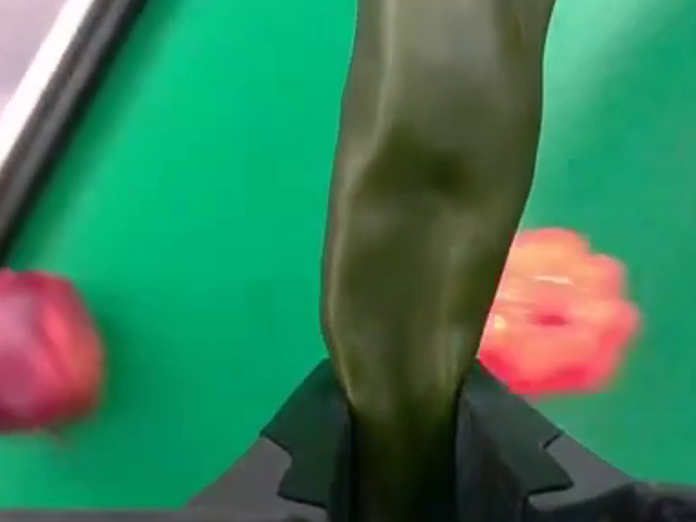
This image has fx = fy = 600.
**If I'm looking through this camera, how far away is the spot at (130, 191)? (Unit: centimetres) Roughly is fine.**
~32cm

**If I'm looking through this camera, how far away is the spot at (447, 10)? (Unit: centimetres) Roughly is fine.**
~8cm

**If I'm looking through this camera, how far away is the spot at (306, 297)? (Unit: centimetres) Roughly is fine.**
~31cm

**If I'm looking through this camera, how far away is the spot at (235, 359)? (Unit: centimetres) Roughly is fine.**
~30cm

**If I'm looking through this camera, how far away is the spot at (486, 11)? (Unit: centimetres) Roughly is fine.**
~8cm

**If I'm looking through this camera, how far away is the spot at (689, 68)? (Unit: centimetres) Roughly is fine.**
~32cm

